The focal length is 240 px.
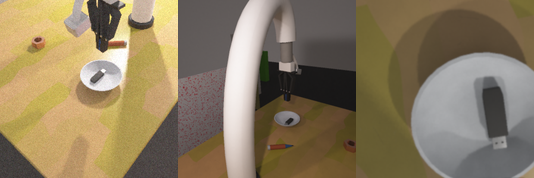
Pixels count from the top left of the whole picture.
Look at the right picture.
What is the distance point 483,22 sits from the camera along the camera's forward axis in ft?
0.643

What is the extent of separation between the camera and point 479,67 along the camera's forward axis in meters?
0.192

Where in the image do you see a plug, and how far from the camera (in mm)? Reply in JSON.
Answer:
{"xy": [495, 116], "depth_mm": 197}

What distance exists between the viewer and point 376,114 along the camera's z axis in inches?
8.68

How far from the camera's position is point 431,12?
198mm

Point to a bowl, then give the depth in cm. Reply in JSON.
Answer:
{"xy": [463, 120], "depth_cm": 21.1}

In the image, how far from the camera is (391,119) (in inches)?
8.68

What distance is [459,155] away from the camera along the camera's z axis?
213 millimetres

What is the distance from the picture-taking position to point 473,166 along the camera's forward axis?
21.1 centimetres

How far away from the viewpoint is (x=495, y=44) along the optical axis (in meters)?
0.199
